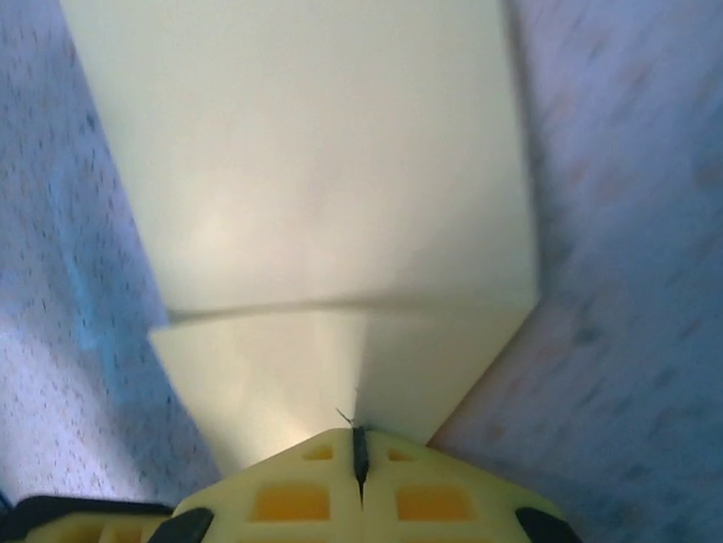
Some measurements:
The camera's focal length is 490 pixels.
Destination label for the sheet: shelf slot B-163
<question>Can you estimate how far the surface at column 652, row 492 is from the paper at column 330, row 146? [cm]</question>
<answer>About 6.8 cm</answer>
<question>Depth check: which is nearer the camera, the surface at column 163, row 139 or the surface at column 82, row 223?</question>
<answer>The surface at column 163, row 139</answer>
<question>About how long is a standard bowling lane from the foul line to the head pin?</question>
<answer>It is about 18 metres, or 60 feet, long.</answer>
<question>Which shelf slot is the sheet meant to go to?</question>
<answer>Slot B-163.</answer>
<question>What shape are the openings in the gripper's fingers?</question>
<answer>The larger openings in the fingers are roughly rectangular.</answer>
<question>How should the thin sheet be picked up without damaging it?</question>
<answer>Pinch it gently, avoiding new creases.</answer>
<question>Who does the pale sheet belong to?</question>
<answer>I can't tell from the photo who owns it.</answer>
<question>From this vantage point, how far off is the paper at column 330, row 146? [cm]</question>
<answer>About 8.0 cm</answer>
